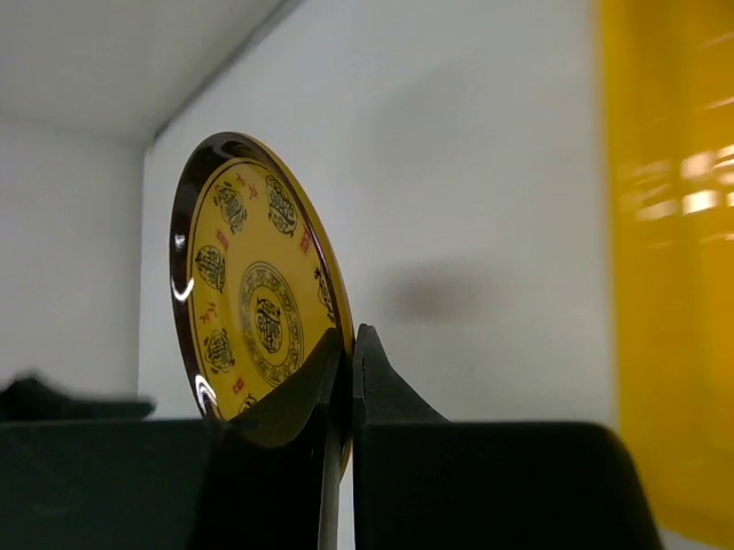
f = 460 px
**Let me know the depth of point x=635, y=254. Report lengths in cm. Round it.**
21 centimetres

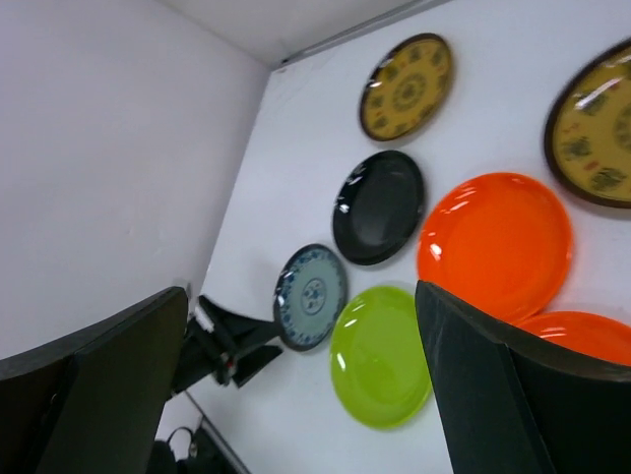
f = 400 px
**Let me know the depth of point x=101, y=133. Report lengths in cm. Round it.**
76 centimetres

